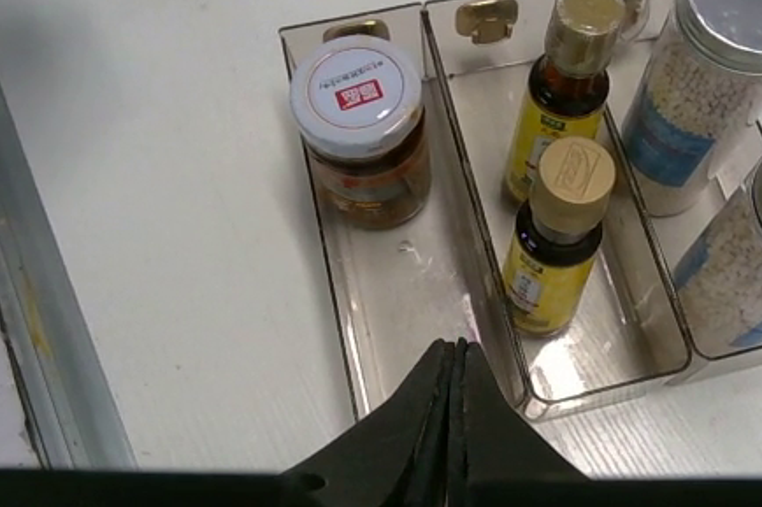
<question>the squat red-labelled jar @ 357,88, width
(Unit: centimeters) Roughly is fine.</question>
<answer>roughly 6 cm</answer>
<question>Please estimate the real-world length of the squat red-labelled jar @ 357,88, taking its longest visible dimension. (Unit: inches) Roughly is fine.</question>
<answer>roughly 4 in</answer>
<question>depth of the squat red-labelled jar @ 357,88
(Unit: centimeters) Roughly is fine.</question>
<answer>roughly 32 cm</answer>
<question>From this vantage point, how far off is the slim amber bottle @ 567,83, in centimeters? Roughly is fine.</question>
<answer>roughly 29 cm</answer>
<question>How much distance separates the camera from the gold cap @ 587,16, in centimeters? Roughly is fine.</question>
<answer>roughly 27 cm</answer>
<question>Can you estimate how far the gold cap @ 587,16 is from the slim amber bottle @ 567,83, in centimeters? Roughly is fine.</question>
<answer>roughly 3 cm</answer>
